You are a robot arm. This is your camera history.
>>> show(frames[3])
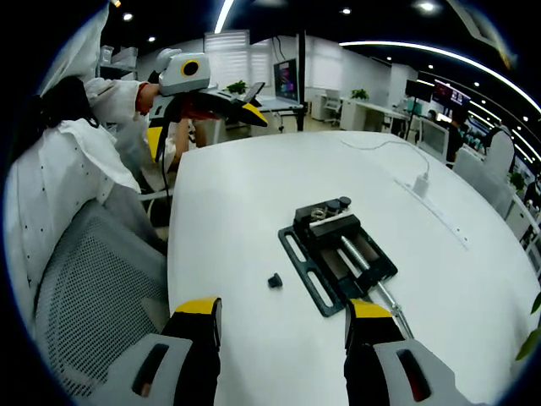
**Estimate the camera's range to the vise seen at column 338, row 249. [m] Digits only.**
0.231

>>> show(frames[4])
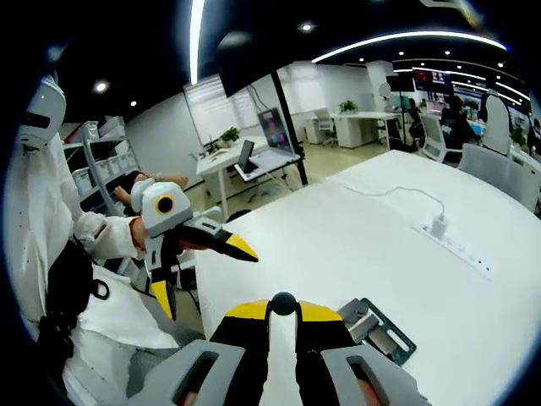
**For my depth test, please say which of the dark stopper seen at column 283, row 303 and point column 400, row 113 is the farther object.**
point column 400, row 113

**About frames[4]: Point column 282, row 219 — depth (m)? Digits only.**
0.589

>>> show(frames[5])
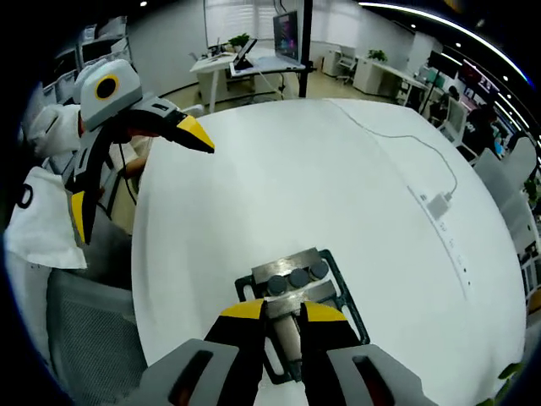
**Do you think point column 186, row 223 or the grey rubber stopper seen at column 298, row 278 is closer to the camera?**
grey rubber stopper seen at column 298, row 278

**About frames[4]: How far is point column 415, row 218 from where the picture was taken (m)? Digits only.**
0.417

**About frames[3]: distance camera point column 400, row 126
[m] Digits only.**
2.918

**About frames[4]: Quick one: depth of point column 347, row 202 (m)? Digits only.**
0.573

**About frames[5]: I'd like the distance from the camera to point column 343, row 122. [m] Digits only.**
0.449

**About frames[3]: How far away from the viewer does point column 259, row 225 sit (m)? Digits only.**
0.298

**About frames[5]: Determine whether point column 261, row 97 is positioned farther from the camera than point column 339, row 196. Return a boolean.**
true

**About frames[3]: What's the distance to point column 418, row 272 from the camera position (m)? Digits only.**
0.219

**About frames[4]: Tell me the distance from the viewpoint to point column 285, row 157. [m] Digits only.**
0.820

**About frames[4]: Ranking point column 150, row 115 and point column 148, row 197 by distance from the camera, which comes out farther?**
point column 150, row 115

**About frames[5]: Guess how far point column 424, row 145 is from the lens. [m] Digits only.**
0.440

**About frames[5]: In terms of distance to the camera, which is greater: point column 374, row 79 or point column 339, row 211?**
point column 374, row 79

